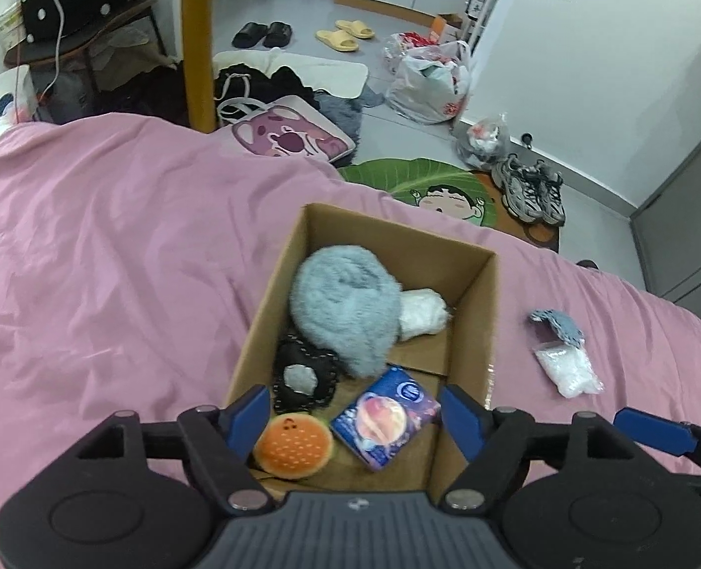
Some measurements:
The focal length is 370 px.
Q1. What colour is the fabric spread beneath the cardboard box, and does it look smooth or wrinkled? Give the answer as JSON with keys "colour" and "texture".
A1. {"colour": "pink", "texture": "wrinkled"}

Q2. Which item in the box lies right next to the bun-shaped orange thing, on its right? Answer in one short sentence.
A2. A shiny blue and purple packet lies to the right of the orange bun-shaped item.

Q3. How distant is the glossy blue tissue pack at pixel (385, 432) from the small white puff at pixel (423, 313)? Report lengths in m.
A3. Roughly 0.099m.

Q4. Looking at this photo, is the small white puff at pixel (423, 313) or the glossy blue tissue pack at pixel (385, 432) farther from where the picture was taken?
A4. The small white puff.

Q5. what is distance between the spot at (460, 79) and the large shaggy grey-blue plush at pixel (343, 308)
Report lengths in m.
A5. Roughly 1.169m.

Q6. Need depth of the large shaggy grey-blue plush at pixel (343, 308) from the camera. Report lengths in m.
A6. Roughly 0.254m.

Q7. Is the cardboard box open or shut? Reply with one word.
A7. Open

